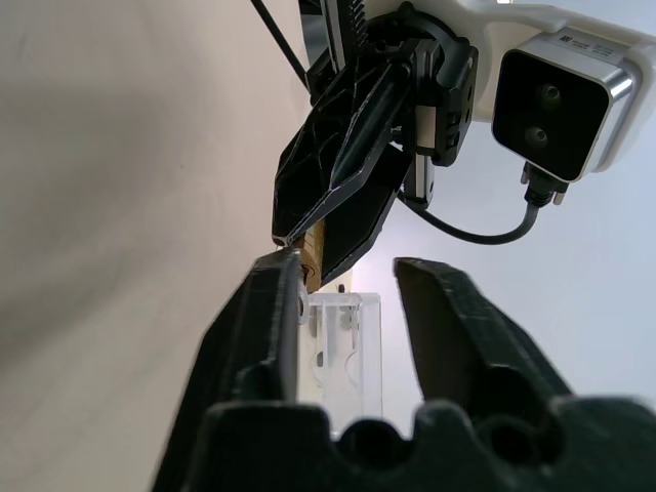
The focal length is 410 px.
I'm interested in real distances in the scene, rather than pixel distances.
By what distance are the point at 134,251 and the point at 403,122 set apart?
0.523 ft

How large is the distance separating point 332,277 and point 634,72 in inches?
4.13

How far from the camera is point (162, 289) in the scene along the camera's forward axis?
0.794 feet

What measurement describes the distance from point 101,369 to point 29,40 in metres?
0.15

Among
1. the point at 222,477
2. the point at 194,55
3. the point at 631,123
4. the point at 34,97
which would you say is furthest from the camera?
the point at 194,55

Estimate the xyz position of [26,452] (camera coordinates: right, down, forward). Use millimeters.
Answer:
(-117, 81, 153)

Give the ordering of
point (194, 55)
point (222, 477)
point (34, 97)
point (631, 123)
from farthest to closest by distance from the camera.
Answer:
1. point (194, 55)
2. point (34, 97)
3. point (631, 123)
4. point (222, 477)

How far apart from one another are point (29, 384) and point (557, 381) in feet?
0.60

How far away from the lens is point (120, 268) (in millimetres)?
208

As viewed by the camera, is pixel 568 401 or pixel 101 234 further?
pixel 101 234

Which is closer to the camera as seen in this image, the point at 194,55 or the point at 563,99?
the point at 563,99

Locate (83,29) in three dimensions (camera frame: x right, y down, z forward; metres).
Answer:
(-0.116, -0.102, 0.188)

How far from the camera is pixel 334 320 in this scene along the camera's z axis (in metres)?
0.47

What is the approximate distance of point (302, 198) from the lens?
0.11 meters

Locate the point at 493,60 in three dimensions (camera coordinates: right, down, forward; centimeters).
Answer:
(5.7, -6.4, 13.9)

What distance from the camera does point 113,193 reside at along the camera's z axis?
205mm

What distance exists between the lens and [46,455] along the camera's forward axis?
16.2 centimetres

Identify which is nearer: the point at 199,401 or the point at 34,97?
the point at 199,401

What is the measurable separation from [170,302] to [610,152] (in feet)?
0.77

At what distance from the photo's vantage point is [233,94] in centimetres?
34.5

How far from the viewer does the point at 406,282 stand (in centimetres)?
11.8

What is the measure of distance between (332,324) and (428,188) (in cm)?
31.3

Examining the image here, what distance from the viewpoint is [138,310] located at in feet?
0.72
